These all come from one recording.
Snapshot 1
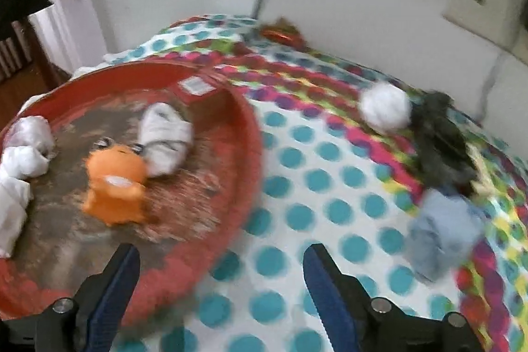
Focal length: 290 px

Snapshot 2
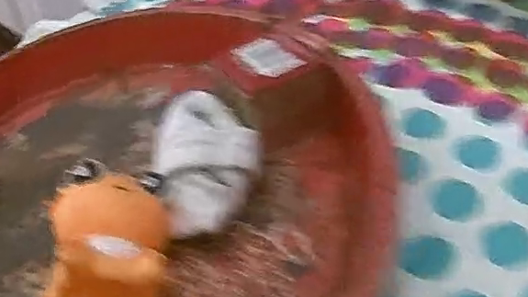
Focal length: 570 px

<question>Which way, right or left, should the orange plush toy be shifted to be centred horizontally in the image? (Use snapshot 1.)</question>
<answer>Right</answer>
